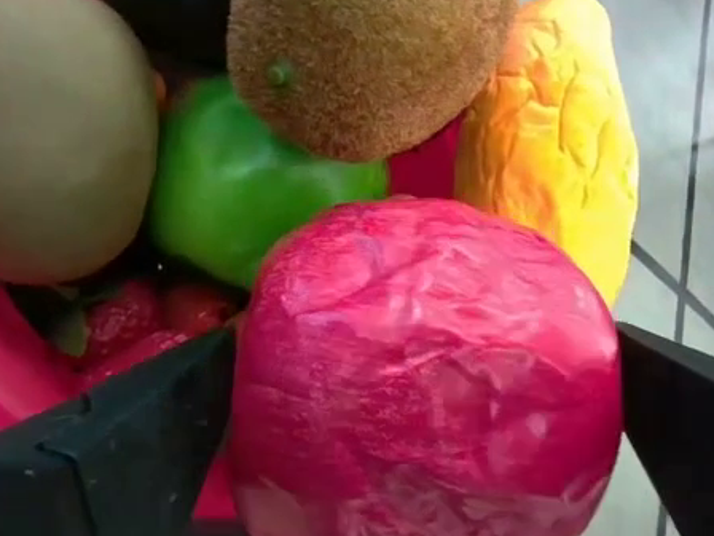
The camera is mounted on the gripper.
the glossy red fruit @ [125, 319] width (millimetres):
14
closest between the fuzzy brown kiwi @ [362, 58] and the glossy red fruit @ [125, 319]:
fuzzy brown kiwi
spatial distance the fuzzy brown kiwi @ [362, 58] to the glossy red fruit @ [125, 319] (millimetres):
97
